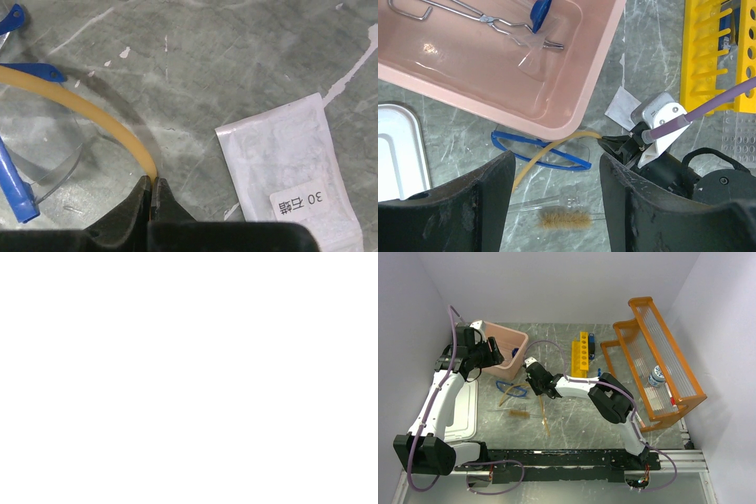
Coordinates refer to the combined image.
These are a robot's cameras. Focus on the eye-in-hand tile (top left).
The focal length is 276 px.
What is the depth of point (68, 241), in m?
0.033
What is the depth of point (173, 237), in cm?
3.3
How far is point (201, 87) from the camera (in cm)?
14.8
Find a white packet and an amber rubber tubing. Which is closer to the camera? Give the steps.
White packet: at (297, 184), depth ≈ 15.0 cm
Amber rubber tubing: at (50, 85), depth ≈ 11.9 cm
Compare the depths: 11.9 < 15.0
Closer: amber rubber tubing
